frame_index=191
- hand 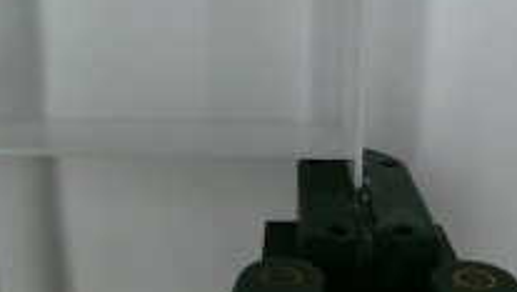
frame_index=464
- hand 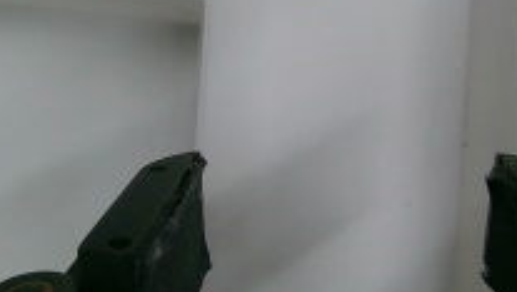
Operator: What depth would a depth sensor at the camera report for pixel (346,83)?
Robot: About 14.8 cm
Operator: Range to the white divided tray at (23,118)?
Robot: About 13.9 cm
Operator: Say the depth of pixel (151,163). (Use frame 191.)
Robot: About 17.3 cm
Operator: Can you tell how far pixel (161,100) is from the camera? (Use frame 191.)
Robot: About 17.2 cm
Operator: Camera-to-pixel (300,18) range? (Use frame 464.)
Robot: About 14.7 cm
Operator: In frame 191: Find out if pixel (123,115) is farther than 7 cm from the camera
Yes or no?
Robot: Yes
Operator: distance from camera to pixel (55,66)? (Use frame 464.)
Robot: About 14.0 cm
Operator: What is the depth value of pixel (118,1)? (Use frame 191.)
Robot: About 16.9 cm
